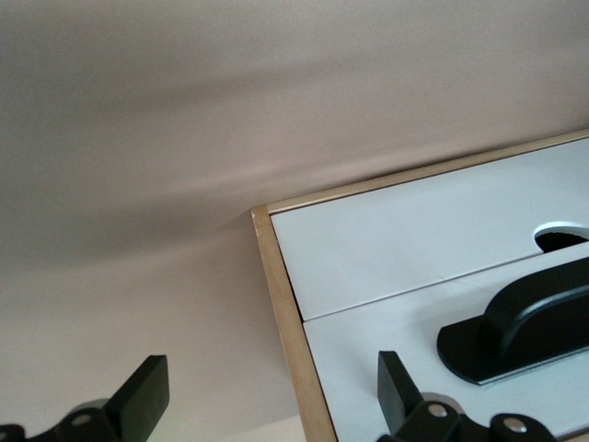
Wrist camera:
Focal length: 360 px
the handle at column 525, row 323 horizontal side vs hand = right
